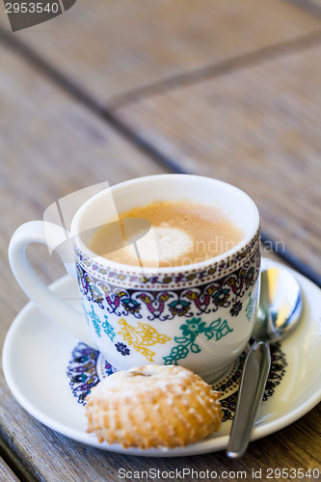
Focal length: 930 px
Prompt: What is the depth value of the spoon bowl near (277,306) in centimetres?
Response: 35.0

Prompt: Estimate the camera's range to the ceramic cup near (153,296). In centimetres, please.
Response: 29.3

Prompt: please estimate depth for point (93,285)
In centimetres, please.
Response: 30.3

